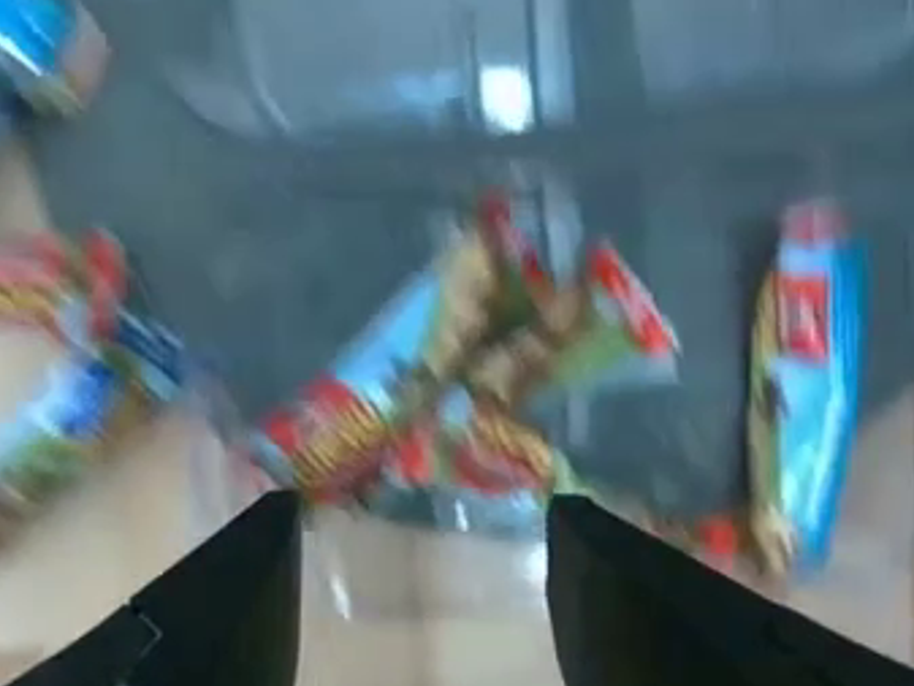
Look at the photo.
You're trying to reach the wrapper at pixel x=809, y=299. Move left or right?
Right, I think.
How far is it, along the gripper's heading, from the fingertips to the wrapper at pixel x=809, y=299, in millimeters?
The wrapper at pixel x=809, y=299 is 176mm ahead.
